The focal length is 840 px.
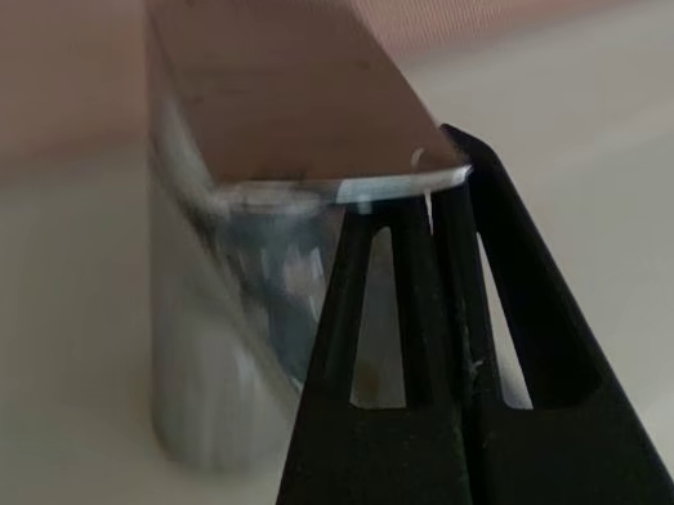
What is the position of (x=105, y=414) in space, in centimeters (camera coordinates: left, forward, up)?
(7.9, 29.1, -5.5)

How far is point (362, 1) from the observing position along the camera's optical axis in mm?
294

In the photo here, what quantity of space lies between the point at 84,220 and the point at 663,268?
24.0cm

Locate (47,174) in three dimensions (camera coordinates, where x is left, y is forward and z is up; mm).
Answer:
(89, 257, 24)

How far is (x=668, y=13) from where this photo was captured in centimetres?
37.5

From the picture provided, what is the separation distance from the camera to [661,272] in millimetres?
358

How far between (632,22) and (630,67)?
0.028m

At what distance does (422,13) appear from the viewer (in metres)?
0.313

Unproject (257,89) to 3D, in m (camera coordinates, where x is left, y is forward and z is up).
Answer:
(0.015, 0.152, 0.030)

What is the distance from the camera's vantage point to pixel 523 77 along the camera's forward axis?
1.138ft

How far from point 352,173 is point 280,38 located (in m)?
0.058

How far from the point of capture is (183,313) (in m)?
0.218

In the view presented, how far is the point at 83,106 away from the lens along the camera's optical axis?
0.259 m

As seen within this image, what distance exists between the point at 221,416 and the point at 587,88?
23.4cm

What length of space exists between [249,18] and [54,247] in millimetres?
121

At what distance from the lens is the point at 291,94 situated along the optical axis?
0.150 m

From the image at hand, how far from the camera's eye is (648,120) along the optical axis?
424mm

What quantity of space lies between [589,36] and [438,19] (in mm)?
77
